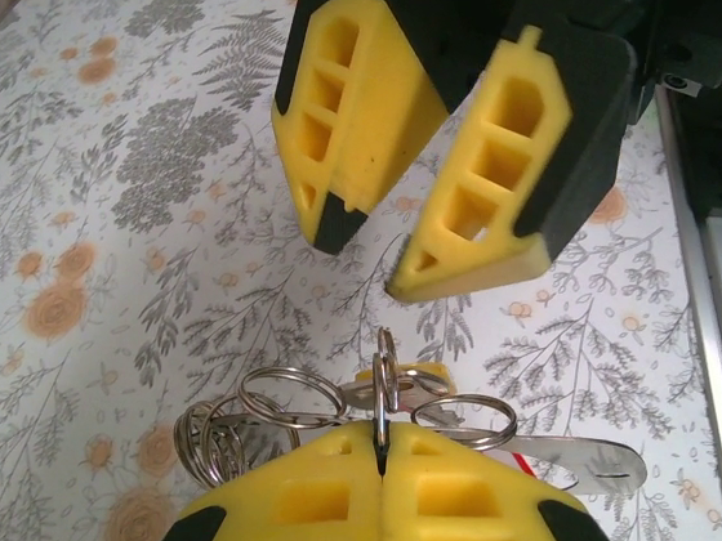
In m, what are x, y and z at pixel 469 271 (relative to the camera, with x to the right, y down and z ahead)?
(0.023, 0.000, 0.108)

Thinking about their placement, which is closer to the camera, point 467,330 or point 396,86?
point 396,86

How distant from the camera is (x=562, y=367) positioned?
300mm

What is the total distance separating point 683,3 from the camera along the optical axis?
0.11 metres

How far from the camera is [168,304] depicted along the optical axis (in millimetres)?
360

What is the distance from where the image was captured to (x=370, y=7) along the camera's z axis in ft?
0.37

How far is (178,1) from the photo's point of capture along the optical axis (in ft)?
1.86

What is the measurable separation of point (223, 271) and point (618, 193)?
0.29 metres

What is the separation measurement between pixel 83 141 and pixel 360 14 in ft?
1.44

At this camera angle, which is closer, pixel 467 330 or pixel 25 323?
pixel 467 330

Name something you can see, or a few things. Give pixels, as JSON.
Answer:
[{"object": "keyring", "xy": [387, 369]}]

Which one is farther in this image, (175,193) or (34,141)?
(34,141)

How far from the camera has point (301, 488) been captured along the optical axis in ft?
0.24

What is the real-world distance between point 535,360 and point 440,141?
7.67 inches

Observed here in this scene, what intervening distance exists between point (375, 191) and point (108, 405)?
0.886ft

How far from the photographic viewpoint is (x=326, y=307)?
13.45 inches

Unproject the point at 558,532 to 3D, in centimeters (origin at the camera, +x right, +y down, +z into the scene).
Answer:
(2.3, 3.0, 5.7)

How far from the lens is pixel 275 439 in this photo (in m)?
0.21
